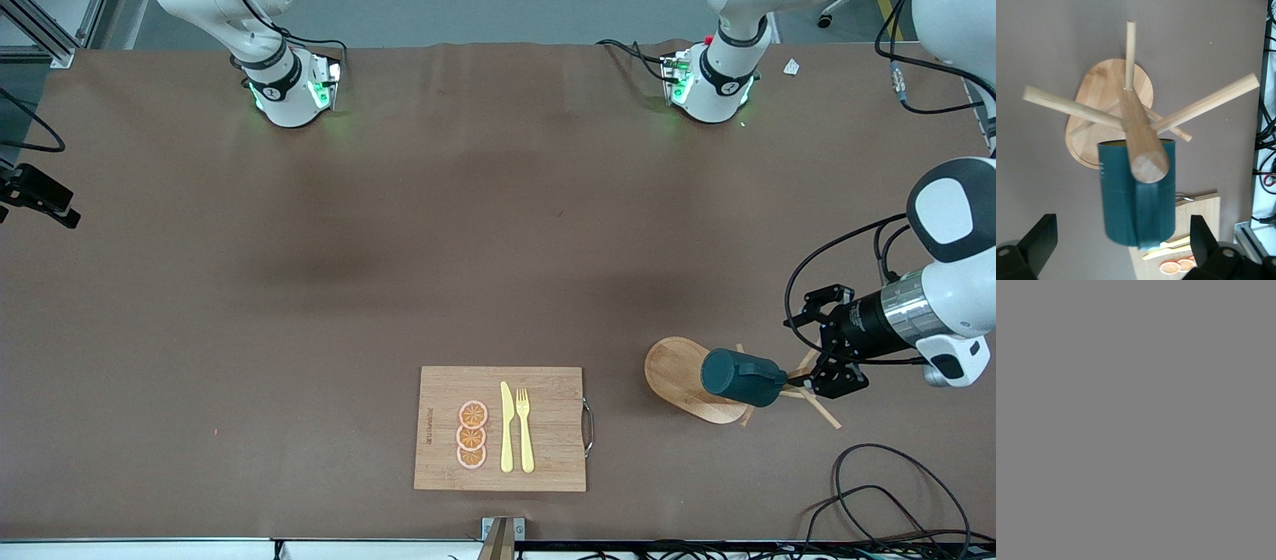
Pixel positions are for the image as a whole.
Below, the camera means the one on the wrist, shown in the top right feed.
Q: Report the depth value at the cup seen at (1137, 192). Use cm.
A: 17.1 centimeters
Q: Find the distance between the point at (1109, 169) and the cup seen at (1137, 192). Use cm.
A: 4.5 centimeters
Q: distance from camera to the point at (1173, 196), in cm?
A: 20.2 centimeters
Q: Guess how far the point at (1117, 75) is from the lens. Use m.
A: 0.387 meters
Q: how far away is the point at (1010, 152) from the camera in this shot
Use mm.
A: 436 millimeters
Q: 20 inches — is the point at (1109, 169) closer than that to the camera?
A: yes
